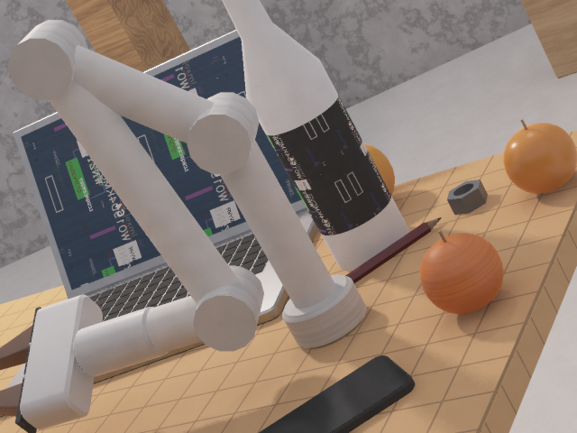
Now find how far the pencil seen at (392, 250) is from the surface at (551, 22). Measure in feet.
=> They're about 8.5 ft apart.
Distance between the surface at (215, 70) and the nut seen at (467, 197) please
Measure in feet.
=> That's roughly 1.2 ft.
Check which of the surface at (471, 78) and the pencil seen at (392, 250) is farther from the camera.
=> The surface at (471, 78).
